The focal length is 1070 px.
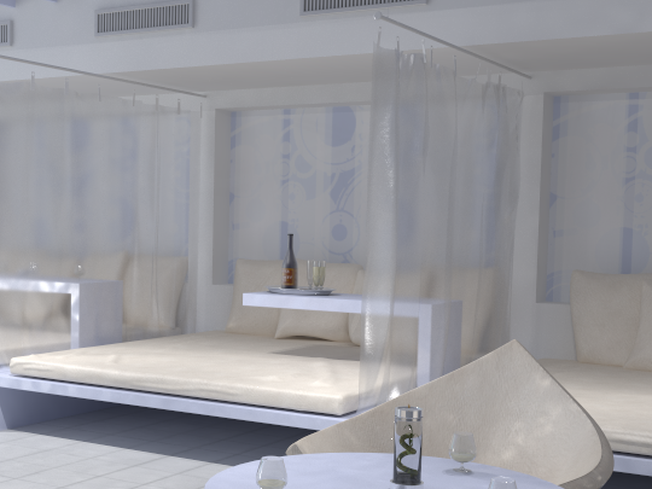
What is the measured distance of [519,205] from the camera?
6245 mm

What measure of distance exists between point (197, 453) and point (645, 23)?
9.33 feet

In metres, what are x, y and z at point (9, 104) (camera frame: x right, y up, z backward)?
(-1.67, 0.74, -5.56)

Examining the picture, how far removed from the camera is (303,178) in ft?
23.3

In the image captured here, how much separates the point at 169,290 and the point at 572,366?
2619 mm

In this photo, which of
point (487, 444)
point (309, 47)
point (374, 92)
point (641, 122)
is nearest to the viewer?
point (487, 444)

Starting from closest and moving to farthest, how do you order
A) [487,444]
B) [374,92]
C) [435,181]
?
[487,444] < [374,92] < [435,181]

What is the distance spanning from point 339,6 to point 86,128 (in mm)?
1630

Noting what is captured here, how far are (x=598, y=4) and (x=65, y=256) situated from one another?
3.11 metres

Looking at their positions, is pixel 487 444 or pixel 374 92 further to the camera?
pixel 374 92

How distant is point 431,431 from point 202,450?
1.98 m

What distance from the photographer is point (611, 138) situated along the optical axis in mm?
6211

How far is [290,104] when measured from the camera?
22.7ft

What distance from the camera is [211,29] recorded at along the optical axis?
6.01m

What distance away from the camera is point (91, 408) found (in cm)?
615

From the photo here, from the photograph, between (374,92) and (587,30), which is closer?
(374,92)

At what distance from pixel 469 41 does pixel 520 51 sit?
12.8 inches

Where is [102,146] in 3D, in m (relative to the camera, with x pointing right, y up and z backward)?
(-1.32, 0.58, -6.28)

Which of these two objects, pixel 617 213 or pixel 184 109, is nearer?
pixel 617 213

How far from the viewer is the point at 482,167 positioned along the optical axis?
554 cm

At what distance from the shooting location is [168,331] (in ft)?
22.6

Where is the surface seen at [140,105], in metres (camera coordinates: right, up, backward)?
(-1.15, 0.86, -6.58)

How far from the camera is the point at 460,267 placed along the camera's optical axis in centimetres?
538
